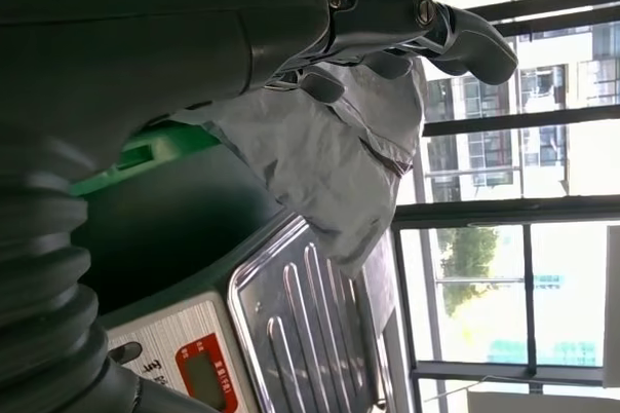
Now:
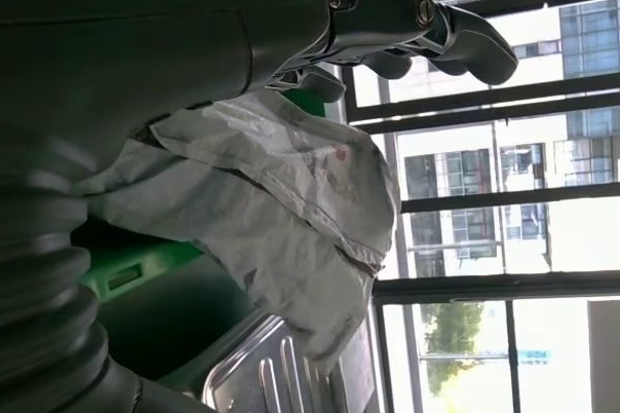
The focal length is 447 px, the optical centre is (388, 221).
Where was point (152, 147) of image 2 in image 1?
hidden
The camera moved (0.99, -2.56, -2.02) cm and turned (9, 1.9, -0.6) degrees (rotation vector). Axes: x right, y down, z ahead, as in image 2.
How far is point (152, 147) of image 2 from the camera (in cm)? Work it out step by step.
Same point in image 1: hidden, so can't triangulate
Estimated depth ≈ 24.0 cm
